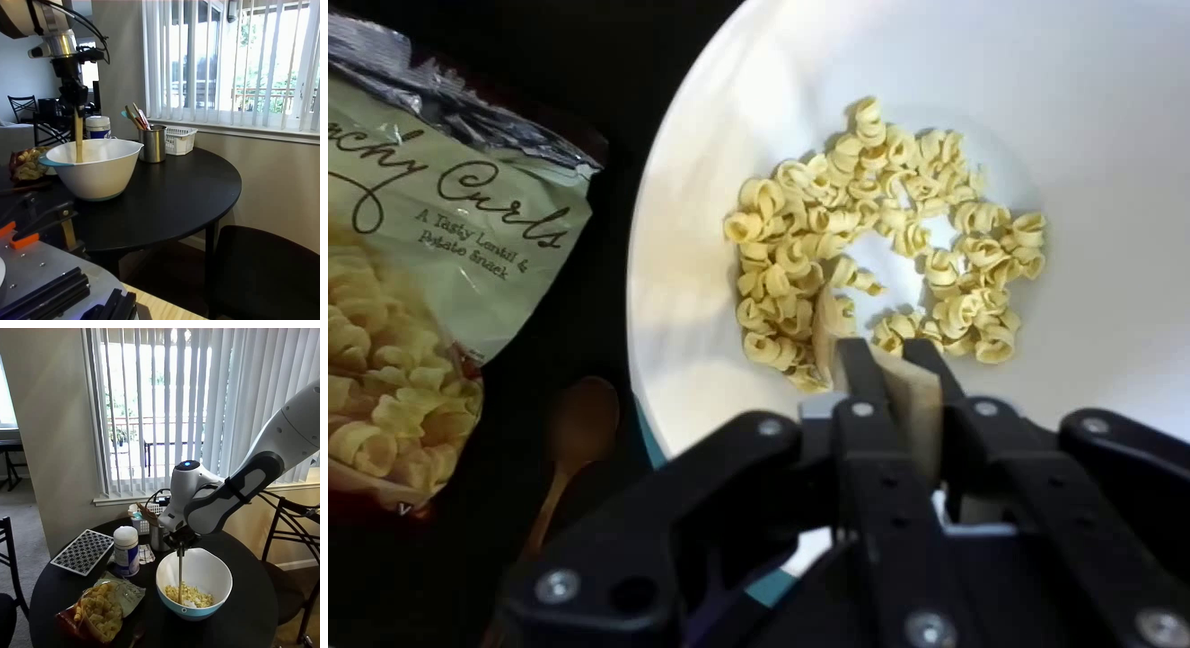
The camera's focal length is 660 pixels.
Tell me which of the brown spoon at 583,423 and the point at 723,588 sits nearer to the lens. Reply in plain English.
The point at 723,588 is the nearer one.
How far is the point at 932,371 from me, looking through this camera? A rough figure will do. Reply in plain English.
Around 147 mm.
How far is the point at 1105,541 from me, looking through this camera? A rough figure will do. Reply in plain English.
About 83 mm from the camera.
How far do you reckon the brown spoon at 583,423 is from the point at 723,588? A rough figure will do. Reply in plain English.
Estimated: 353 mm.
